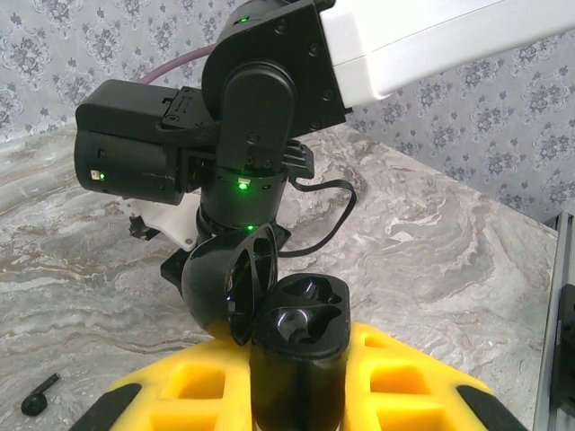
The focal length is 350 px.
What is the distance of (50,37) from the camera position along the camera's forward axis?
0.50 m

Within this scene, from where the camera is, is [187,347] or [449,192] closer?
[187,347]

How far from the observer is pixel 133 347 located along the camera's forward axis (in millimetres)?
319

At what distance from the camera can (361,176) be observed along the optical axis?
1.969 feet

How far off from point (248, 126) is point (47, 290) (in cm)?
30.2

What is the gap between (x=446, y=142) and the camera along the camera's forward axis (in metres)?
0.71

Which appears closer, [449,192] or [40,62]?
[40,62]

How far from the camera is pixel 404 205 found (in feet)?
1.85

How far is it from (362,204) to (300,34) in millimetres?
407

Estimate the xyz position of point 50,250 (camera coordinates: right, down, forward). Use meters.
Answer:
(-0.261, 0.037, 0.378)

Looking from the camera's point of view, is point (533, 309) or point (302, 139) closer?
point (533, 309)

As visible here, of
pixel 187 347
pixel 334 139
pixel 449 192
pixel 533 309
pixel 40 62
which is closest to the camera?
pixel 187 347

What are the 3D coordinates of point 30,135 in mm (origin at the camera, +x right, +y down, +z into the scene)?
(-405, -125, 540)

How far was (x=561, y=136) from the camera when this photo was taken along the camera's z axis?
0.59 m

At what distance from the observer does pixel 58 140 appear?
51.9cm

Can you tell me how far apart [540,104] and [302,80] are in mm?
604

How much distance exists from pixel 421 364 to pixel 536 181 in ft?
2.38

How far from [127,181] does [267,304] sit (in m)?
0.17

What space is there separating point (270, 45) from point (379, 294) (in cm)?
33.1

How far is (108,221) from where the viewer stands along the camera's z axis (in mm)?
422

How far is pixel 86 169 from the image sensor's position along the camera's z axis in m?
0.21

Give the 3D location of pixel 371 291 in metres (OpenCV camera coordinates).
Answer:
(0.095, 0.090, 0.420)

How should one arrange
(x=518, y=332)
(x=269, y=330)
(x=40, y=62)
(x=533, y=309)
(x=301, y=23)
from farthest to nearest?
(x=40, y=62) > (x=533, y=309) > (x=518, y=332) > (x=301, y=23) > (x=269, y=330)
